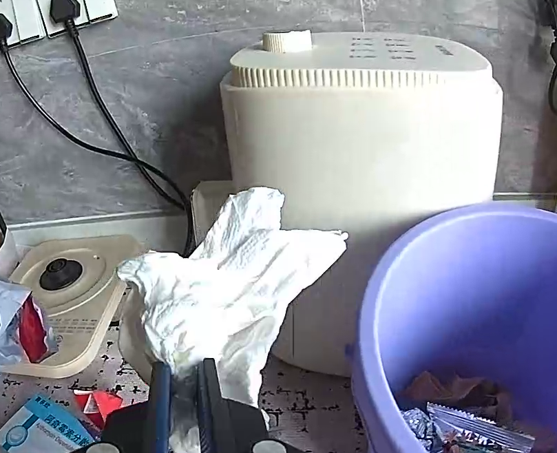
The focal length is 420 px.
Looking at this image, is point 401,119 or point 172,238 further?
point 172,238

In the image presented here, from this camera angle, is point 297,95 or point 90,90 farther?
point 90,90

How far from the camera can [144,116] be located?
464 mm

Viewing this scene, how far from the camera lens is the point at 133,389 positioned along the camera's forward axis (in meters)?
0.353

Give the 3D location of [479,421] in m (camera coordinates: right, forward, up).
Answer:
(0.131, 0.221, -0.113)

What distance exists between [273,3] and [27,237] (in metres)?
0.459

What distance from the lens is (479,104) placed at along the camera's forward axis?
0.748 feet

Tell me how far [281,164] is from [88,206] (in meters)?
0.364

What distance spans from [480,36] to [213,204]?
0.364m

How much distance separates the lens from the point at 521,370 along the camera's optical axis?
10.94 inches

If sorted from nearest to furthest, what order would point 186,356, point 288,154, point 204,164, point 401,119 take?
1. point 186,356
2. point 401,119
3. point 288,154
4. point 204,164

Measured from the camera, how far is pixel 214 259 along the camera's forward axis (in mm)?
142

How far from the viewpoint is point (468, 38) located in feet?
1.369

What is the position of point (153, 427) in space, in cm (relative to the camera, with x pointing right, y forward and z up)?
(-2.6, 8.2, -4.4)

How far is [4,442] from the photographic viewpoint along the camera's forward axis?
26.7 cm

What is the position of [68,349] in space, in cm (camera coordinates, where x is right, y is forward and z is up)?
(-19.9, 35.8, -11.8)

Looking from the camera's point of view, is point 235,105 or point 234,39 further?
point 234,39

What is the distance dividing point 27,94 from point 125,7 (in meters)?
0.157

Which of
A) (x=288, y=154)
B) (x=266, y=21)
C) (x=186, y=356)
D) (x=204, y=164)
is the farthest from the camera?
(x=204, y=164)

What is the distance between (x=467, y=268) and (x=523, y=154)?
0.334 m

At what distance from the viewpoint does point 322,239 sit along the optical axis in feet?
0.487

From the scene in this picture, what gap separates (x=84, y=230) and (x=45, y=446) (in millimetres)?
325

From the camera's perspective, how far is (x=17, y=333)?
17.1 centimetres
